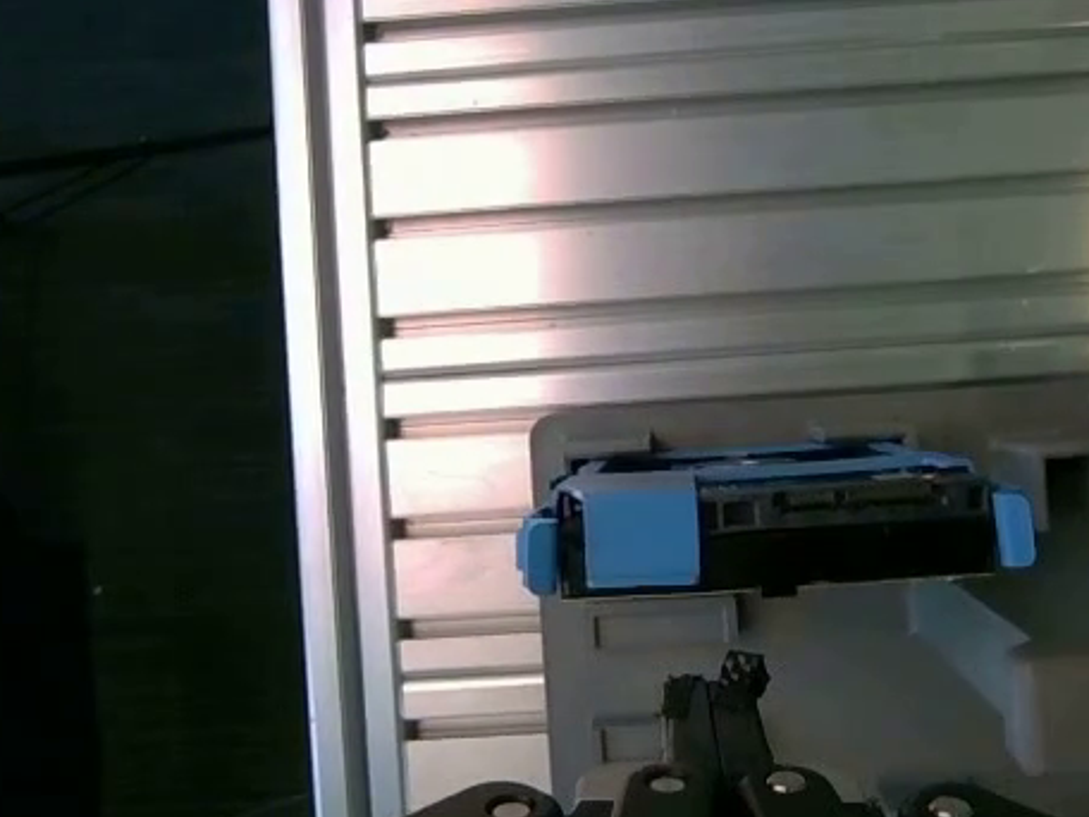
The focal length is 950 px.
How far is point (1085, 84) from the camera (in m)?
0.37
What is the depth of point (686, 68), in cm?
37.5
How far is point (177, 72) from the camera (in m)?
1.22
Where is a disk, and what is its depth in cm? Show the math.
Pixel: (772, 517)
Endpoints: (517, 536), (1027, 502)
Size in the image = √((1027 − 517)² + (536 − 502)²) = 511 px
Real size ≈ 11.3 cm
Distance = focal length × real size ÷ size in the image = 950 × 11.3 ÷ 511 = 21.0 cm
